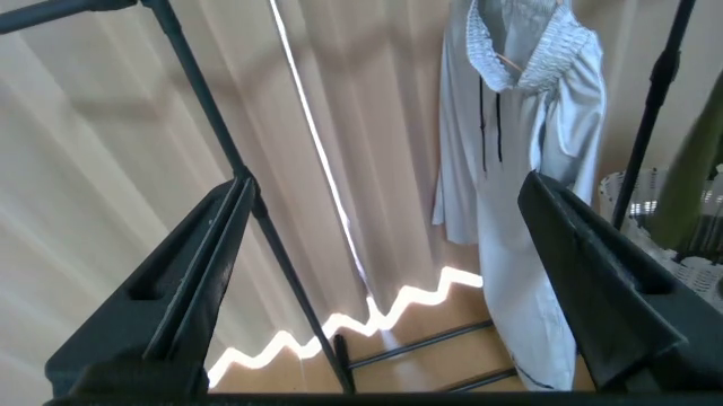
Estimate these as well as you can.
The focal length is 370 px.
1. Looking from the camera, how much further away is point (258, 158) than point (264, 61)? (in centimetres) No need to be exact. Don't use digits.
Seventeen centimetres.
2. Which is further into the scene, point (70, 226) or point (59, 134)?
Point (70, 226).
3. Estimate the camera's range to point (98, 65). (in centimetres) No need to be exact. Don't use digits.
Sixty-two centimetres.
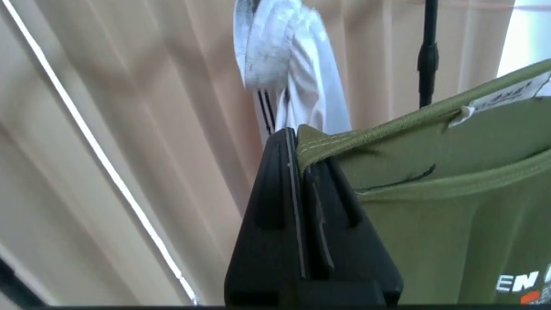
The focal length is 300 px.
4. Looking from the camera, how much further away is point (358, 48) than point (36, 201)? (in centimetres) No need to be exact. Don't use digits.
Eighteen centimetres.
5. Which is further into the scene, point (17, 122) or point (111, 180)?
Point (111, 180).
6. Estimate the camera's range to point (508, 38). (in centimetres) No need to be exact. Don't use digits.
One hundred four centimetres.
